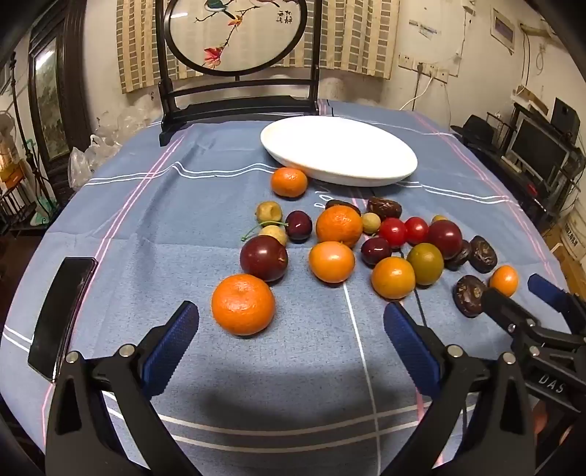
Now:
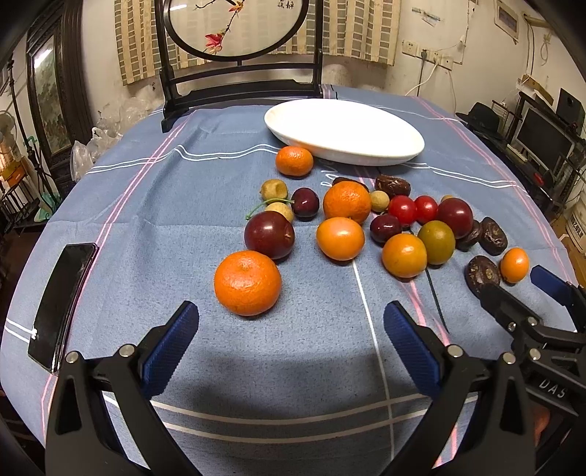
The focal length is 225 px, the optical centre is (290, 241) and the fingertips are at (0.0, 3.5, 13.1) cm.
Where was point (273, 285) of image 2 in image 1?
[268, 307]
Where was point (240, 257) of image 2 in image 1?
[236, 281]
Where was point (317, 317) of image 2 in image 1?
[309, 337]
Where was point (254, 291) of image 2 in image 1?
[249, 314]
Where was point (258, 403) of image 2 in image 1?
[253, 415]
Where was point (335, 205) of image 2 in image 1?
[327, 229]
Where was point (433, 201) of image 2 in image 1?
[423, 222]
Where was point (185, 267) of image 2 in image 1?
[184, 286]
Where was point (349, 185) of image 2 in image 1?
[341, 209]
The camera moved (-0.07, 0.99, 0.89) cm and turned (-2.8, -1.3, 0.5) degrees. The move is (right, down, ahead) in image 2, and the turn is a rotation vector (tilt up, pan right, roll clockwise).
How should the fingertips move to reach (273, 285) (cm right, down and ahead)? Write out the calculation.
Same point in image 1: (268, 307)
Lens distortion: too large to triangulate
Depth: about 13.8 cm
Right of the camera = (x - centre x) * depth / focal length = (273 - 290) * 13.8 / 225 = -1.0 cm
Down from the camera = (y - centre y) * depth / focal length = (285 - 241) * 13.8 / 225 = 2.7 cm
From the fingertips = (right, down, depth) - fingertips = (-1.0, 2.7, 13.8) - (0.0, 3.5, 13.1) = (-1.0, -0.8, 0.7) cm
Between the fingers? maybe
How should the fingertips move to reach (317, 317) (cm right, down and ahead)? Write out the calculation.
Same point in image 1: (309, 337)
Lens distortion: small
Without the rotation = (309, 337) rotated by (2.8, 1.3, -0.5) degrees = (315, 324)
Parallax in y = 324 - 317 = 7 px, too small to triangulate
Depth: about 14.9 cm
Right of the camera: about 1.9 cm
Down from the camera: about 5.3 cm
From the fingertips = (right, down, depth) - fingertips = (1.9, 5.3, 14.9) - (0.0, 3.5, 13.1) = (1.9, 1.8, 1.8) cm
Between the fingers? no
